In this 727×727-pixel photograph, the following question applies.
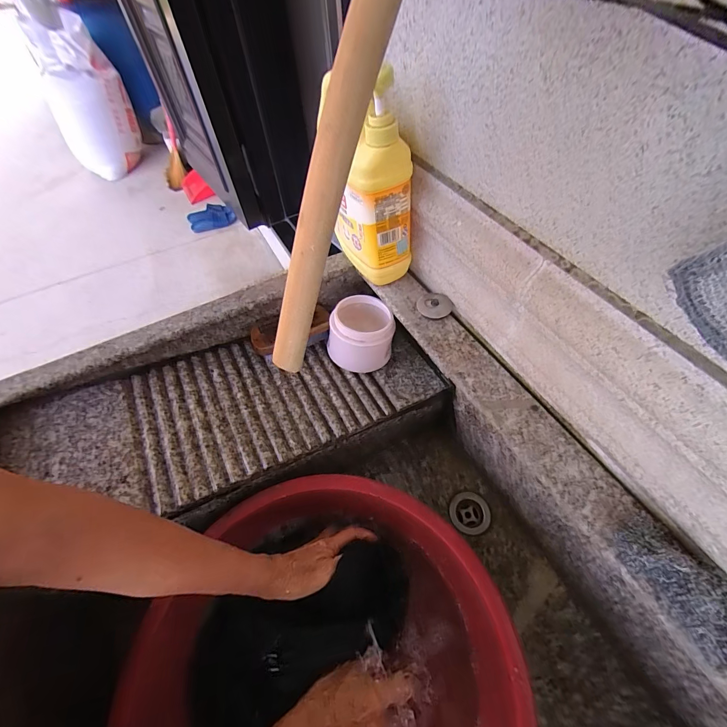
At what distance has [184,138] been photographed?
5.089 ft

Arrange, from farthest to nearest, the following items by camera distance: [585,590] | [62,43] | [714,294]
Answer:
[62,43]
[585,590]
[714,294]

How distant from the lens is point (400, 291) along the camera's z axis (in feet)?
1.654

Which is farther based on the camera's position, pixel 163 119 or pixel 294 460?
pixel 163 119

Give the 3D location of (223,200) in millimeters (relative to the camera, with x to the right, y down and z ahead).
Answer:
(-733, -854, 1826)

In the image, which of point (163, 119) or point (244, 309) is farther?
point (163, 119)

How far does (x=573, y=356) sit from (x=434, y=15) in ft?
1.086

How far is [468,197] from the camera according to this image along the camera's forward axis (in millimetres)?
362

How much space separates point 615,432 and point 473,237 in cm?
23.0

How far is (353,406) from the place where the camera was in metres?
0.494

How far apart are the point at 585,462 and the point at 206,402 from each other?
457 millimetres

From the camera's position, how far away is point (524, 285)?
0.325 m

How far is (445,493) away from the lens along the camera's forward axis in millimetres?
535

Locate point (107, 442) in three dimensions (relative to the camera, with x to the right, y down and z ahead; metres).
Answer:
(-0.312, 0.096, 0.422)

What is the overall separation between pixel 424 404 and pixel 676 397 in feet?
1.034

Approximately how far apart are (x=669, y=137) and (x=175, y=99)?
1.723m

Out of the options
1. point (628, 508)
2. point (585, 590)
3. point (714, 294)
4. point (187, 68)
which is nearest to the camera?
point (714, 294)

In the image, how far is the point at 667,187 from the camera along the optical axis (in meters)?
0.213

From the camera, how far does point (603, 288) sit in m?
0.273

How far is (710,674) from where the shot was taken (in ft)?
0.840

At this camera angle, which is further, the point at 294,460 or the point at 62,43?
the point at 62,43

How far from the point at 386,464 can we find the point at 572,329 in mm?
358

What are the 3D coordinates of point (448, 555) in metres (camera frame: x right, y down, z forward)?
(0.097, 0.220, 0.397)
